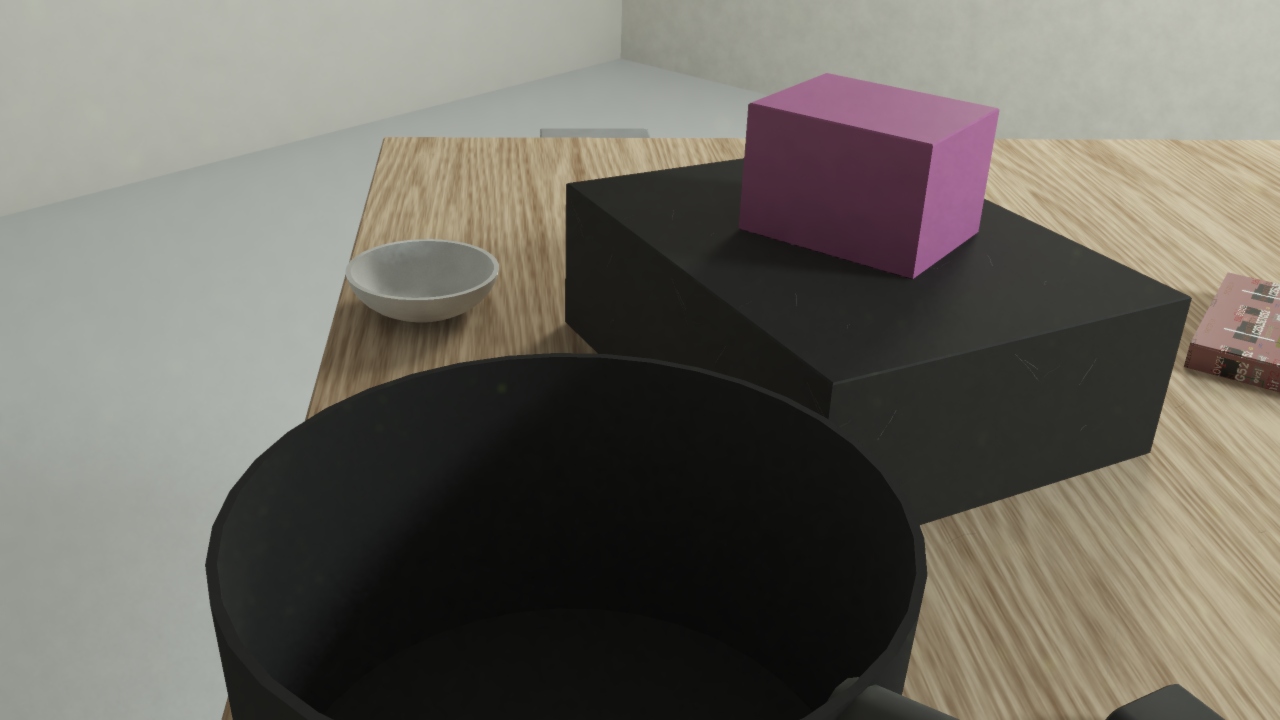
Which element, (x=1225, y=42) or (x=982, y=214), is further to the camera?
(x=1225, y=42)

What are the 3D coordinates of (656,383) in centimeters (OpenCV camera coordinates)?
(0.6, 0.8, 43.8)

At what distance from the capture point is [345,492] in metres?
0.41

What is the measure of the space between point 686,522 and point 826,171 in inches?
8.22

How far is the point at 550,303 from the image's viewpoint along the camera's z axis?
74.4cm

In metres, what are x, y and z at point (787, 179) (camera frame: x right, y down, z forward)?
(0.072, -0.088, 0.599)

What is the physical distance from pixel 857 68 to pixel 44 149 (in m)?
2.42

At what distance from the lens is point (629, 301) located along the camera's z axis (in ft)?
2.09

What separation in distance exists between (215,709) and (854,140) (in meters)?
1.32

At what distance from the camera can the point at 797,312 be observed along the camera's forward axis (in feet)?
1.78

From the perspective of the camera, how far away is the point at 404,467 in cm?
43.0

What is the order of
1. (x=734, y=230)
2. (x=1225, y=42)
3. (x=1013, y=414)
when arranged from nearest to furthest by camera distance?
1. (x=1013, y=414)
2. (x=734, y=230)
3. (x=1225, y=42)

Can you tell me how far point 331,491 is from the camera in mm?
407

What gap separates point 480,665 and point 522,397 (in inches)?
4.03

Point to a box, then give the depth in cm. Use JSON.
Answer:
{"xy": [880, 350], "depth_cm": 51.2}

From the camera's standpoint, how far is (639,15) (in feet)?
14.75

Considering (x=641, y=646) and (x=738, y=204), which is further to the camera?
(x=738, y=204)

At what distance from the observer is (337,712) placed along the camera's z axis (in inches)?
16.99
